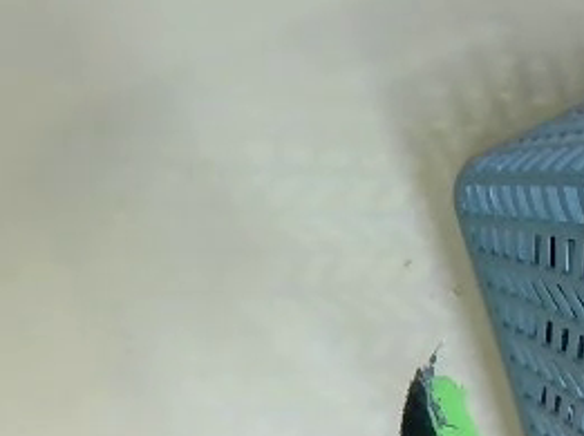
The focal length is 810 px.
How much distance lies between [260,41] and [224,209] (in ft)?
0.225

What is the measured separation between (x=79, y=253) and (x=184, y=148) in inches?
2.31

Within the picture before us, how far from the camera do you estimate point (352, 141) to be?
32.9 centimetres

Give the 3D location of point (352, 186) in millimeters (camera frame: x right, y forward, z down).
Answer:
(25, 330, -13)

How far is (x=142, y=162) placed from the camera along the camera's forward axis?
1.022 ft

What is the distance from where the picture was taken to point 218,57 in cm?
31.4

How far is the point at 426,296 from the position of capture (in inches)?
13.45

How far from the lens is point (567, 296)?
0.849 feet

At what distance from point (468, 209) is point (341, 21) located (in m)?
0.092

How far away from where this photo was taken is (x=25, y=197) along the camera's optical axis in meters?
0.303

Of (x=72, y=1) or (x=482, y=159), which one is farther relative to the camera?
(x=482, y=159)

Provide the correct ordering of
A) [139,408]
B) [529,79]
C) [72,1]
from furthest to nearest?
[529,79], [139,408], [72,1]

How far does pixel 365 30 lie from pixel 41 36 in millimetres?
131

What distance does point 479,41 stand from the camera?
337mm

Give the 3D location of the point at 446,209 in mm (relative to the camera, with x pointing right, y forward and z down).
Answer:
(66, 340, -3)

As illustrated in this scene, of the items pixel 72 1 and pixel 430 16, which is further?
pixel 430 16

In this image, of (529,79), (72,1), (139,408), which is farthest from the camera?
(529,79)

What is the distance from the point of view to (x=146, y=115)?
0.310m

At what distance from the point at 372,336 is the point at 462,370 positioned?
46 mm

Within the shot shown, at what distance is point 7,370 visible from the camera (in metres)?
0.307

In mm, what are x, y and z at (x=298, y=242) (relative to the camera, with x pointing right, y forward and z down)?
(3, 328, 10)

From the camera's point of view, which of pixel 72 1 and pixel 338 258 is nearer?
pixel 72 1

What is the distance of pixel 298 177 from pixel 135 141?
6.7cm
